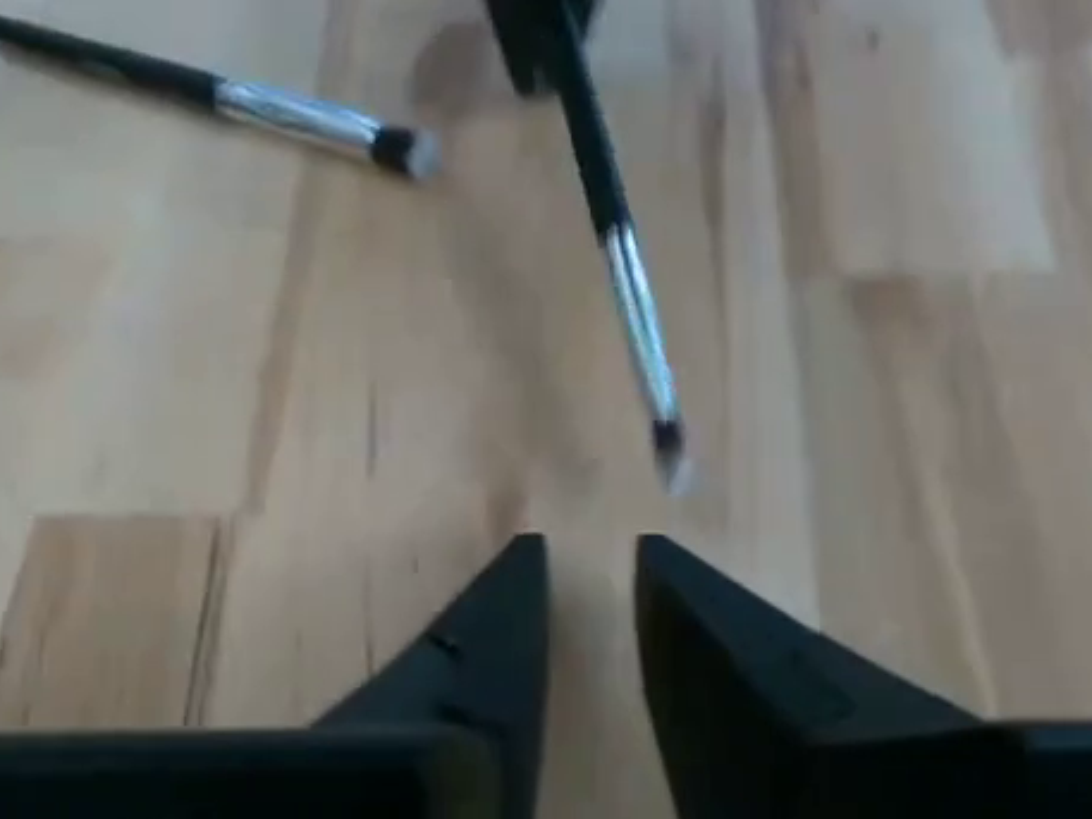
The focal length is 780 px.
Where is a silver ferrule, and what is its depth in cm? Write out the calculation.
Pixel: (639, 330)
Edge pixels: (614, 227), (667, 420)
Size in the image = √((667 - 614)² + (420 - 227)²) = 200 px
Physical size ≈ 3.2 cm
Distance = focal length · physical size / size in the image = 780 · 3.2 / 200 = 12.5 cm
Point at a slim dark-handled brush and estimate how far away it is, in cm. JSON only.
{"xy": [261, 106], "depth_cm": 16.4}
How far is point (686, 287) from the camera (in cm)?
13.5
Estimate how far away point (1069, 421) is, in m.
0.115
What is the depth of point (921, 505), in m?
0.114
